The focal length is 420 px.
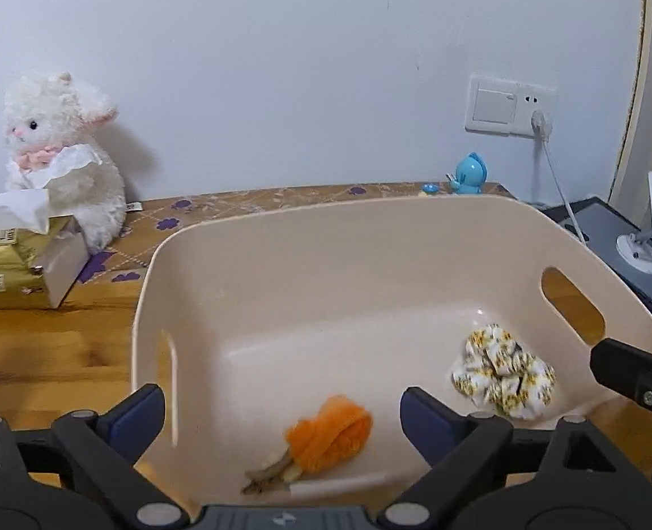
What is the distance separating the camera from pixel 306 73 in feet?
1.717

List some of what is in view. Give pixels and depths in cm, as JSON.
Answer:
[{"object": "floral scrunchie", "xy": [502, 371], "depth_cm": 28.6}, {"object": "wooden tabletop", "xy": [56, 340], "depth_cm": 33.5}, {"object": "tissue pack", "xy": [17, 261], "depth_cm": 35.5}, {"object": "beige bin", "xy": [369, 272], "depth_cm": 33.8}]

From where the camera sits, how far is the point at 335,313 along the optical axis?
350 millimetres

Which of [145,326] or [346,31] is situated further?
[346,31]

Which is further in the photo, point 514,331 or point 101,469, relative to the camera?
point 514,331

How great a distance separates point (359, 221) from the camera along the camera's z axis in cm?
31.4

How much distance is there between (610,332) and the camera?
243 mm

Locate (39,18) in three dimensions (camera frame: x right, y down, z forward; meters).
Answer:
(-0.362, -0.334, 0.385)

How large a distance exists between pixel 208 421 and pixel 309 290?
127 mm

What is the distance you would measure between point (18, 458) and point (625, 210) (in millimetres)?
1006

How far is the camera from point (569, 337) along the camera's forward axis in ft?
0.936

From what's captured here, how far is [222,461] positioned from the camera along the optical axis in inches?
9.96

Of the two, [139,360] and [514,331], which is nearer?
[139,360]

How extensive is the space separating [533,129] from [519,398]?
52.6 centimetres

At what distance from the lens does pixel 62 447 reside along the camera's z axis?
7.3 cm

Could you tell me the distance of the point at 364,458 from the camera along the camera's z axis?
0.853 ft

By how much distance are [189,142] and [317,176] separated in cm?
19.2

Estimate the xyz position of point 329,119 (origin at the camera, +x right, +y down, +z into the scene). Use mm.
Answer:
(8, -204, 568)
